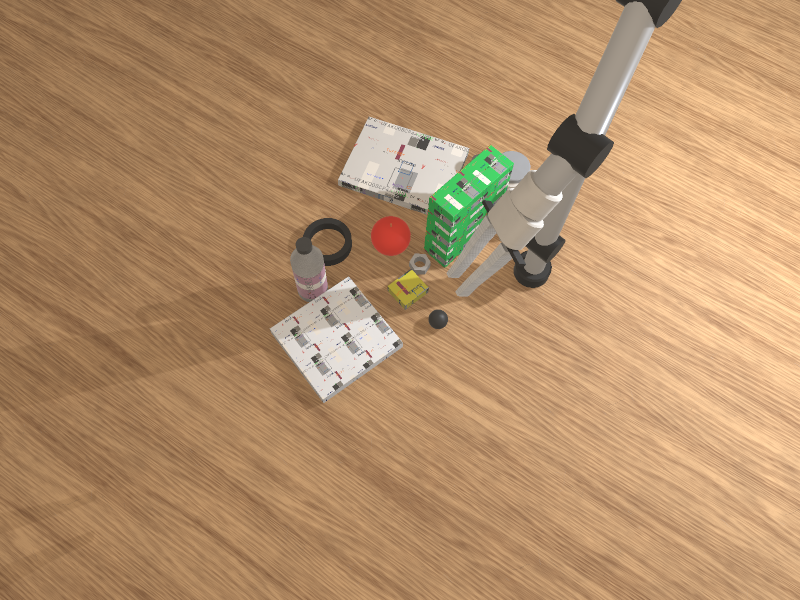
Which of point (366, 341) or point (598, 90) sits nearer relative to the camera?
point (598, 90)

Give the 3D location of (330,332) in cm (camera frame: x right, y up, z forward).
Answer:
(-13.7, -6.4, 145.3)

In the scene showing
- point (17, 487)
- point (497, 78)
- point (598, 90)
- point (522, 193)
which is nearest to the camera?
point (598, 90)

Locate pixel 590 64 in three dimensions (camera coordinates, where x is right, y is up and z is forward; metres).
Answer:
(0.462, 0.571, 1.785)

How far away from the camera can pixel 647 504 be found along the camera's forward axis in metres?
1.351

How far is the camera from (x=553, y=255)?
4.675ft

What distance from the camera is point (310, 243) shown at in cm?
134.8

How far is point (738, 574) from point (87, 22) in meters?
1.868

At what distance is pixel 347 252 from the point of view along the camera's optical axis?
1538 millimetres

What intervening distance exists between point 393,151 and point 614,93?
785 millimetres

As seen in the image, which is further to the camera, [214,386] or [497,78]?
[497,78]

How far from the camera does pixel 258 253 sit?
1551mm

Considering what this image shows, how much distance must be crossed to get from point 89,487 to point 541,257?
3.091 feet

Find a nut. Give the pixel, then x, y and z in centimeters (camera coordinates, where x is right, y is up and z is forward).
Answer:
(422,259), at (4.7, 8.5, 154.1)

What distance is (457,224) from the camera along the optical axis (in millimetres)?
1406

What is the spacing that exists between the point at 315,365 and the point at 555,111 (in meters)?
0.831

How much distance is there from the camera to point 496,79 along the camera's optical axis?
175.9 centimetres

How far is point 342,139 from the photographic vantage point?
5.503ft
